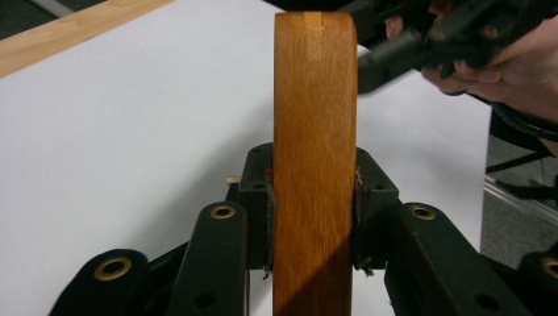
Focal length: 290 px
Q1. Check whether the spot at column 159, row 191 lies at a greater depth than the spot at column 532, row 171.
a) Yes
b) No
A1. b) No

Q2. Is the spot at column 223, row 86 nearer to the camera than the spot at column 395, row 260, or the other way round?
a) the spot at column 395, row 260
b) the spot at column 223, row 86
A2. a) the spot at column 395, row 260

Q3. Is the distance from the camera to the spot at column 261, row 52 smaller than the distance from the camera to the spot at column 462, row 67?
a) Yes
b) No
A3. b) No

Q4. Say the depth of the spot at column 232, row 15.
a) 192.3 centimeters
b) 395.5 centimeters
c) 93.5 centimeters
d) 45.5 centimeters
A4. d) 45.5 centimeters

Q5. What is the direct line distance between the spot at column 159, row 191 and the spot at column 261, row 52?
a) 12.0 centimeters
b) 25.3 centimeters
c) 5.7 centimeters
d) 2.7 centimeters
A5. b) 25.3 centimeters

